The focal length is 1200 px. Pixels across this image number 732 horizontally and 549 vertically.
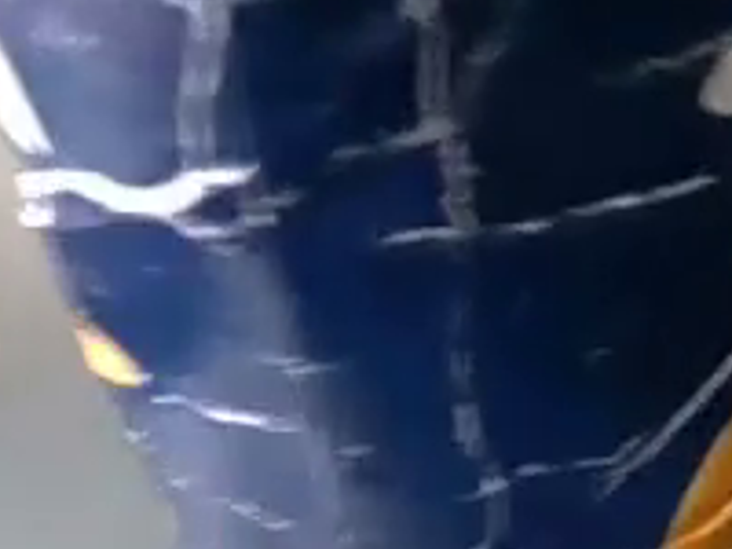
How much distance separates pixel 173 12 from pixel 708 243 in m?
0.032

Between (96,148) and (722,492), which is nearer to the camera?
(96,148)

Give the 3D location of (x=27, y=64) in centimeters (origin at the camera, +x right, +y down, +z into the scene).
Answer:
(-1.7, -1.1, 6.2)

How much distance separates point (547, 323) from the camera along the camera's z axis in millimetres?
69

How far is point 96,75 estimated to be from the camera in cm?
6.0

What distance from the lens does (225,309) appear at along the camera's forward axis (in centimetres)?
6.9

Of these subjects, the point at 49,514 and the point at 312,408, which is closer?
the point at 312,408

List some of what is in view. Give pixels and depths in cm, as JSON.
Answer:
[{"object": "can", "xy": [452, 250], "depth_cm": 6.5}]

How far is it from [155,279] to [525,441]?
0.025m

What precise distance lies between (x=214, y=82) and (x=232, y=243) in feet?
0.034

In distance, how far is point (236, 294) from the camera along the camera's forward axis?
0.068m

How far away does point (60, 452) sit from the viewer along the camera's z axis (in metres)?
0.216

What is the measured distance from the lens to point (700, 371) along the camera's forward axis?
2.95 inches

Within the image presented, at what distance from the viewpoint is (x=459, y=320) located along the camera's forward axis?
68mm

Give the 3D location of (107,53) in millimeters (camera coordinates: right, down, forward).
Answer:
(-13, -11, 59)

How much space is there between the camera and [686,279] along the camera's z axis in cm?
6.9
